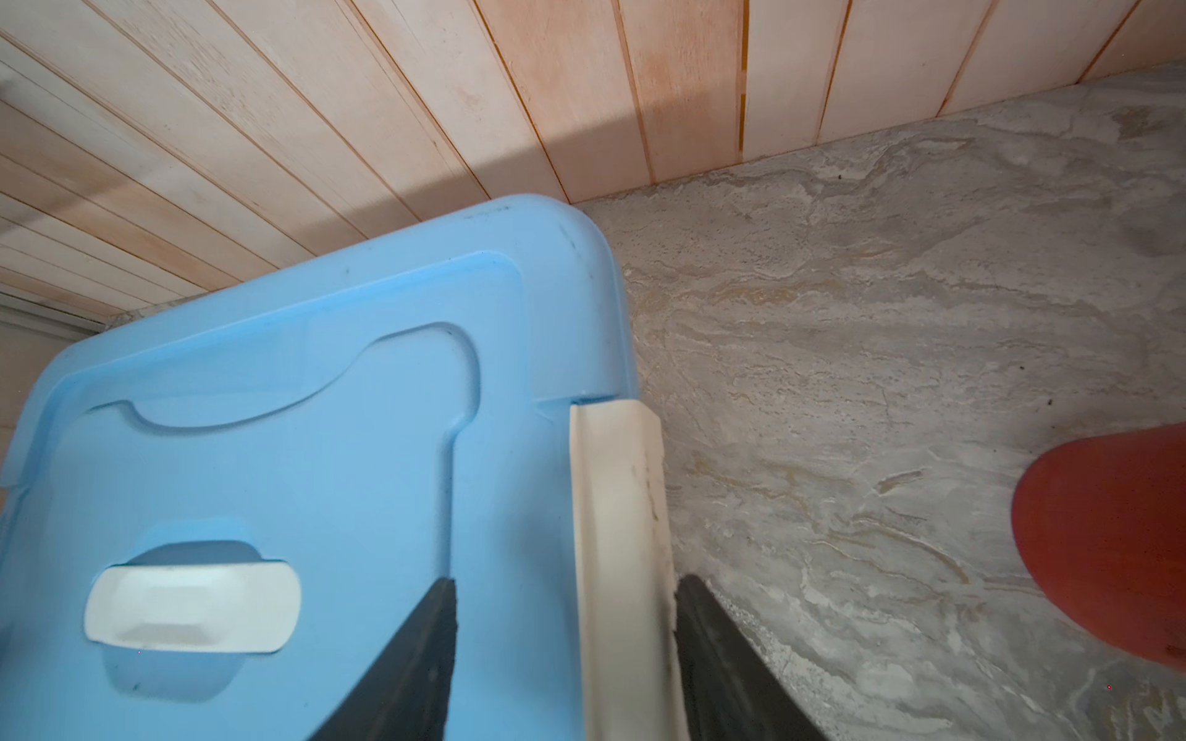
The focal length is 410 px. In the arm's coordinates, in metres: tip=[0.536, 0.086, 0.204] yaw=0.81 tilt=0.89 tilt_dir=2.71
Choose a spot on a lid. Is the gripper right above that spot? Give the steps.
Lid: at (327, 420)
Where the gripper would land: (570, 594)
Error right in the image ~ -0.090 m
Error up in the image ~ 0.048 m
Image right, in the arm's axes = (cos(yaw), sin(yaw)) = (cos(0.81), sin(0.81)) = (0.689, 0.724)
Image up, in the arm's axes = (-sin(yaw), cos(yaw)) = (-0.724, 0.689)
Move = error right * image right + error up * image up = -0.090 * (0.689, 0.724) + 0.048 * (-0.724, 0.689) = (-0.097, -0.032) m
New position = tip + move = (0.536, 0.086) + (-0.097, -0.032) = (0.439, 0.054) m
Length of the move = sqrt((-0.097)**2 + (-0.032)**2) = 0.102 m
Lined up (within 0.02 m)? 0.102 >= 0.02, so no
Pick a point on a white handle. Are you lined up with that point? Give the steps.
White handle: at (220, 608)
Where the gripper would land: (570, 594)
Error right in the image ~ -0.123 m
Error up in the image ~ -0.010 m
Image right, in the arm's axes = (cos(yaw), sin(yaw)) = (cos(0.81), sin(0.81)) = (0.689, 0.724)
Image up, in the arm's axes = (-sin(yaw), cos(yaw)) = (-0.724, 0.689)
Move = error right * image right + error up * image up = -0.123 * (0.689, 0.724) + (-0.010) * (-0.724, 0.689) = (-0.078, -0.096) m
New position = tip + move = (0.536, 0.086) + (-0.078, -0.096) = (0.458, -0.010) m
Length of the move = sqrt((-0.078)**2 + (-0.096)**2) = 0.124 m
Lined up (within 0.02 m)? 0.124 >= 0.02, so no
